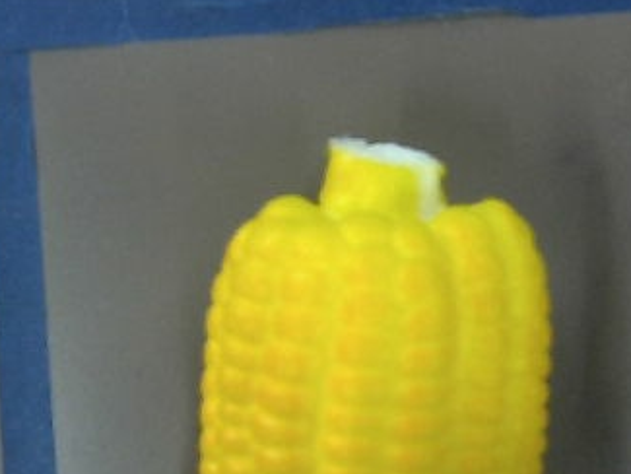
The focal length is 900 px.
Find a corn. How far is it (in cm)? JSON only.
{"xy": [371, 471], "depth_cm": 11.4}
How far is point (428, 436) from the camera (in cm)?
11.4
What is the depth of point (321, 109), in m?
0.156
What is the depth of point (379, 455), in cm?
11.3
